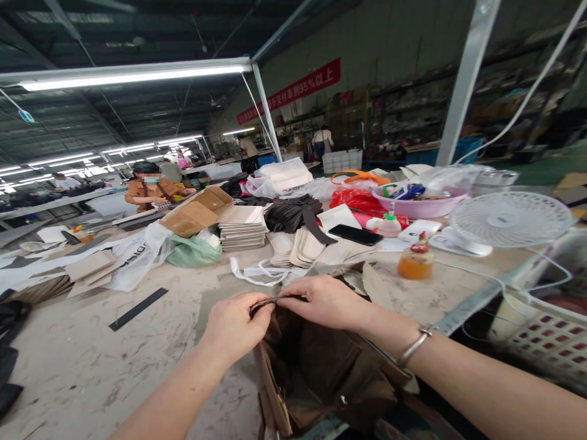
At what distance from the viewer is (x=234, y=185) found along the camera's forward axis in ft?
4.951

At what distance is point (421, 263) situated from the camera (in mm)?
471

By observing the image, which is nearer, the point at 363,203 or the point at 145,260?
the point at 145,260

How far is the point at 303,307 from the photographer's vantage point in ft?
0.819

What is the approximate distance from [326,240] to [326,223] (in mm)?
175

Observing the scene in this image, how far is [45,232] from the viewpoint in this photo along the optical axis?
3.232 ft

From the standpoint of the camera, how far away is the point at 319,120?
5.881 metres

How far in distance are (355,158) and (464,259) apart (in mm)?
3999

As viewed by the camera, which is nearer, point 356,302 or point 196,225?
point 356,302

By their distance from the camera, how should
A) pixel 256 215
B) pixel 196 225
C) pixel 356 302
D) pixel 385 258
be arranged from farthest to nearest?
pixel 256 215 > pixel 196 225 > pixel 385 258 > pixel 356 302

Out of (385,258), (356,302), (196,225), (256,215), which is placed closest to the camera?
(356,302)

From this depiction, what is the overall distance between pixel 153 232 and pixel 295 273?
1.774 ft

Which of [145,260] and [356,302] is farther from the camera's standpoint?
[145,260]

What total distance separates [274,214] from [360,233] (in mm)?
333

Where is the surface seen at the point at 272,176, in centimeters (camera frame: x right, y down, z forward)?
(-14.0, -36.0, 119.1)

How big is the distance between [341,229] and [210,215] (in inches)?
19.57

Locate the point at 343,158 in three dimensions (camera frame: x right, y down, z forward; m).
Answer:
(0.995, -1.697, 4.288)

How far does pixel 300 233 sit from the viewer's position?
2.381 ft

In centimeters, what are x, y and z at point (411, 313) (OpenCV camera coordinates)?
(23.9, 25.9, 43.2)

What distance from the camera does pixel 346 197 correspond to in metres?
0.832

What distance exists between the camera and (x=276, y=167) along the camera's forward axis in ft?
3.977

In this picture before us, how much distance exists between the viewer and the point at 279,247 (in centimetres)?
64.4

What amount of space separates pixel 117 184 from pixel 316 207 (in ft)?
15.711
